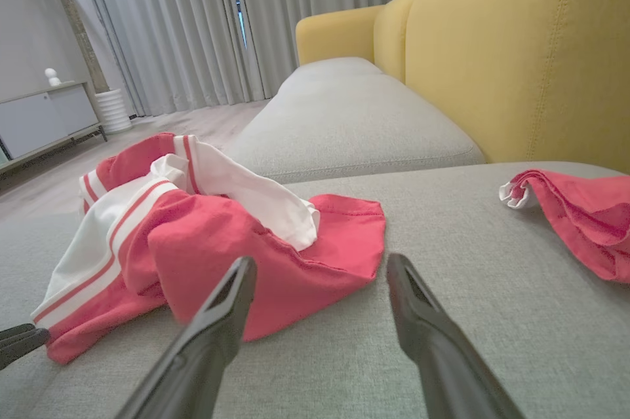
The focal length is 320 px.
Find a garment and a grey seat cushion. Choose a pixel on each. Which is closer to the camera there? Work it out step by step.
Garment: pixel (183, 212), depth ≈ 18.2 cm
Grey seat cushion: pixel (343, 126), depth ≈ 68.5 cm
Depths: 18.2 < 68.5
Answer: garment
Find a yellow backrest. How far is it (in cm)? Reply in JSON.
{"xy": [573, 67], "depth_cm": 44.1}
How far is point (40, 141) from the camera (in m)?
2.13
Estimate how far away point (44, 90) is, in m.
2.18
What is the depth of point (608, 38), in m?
0.41
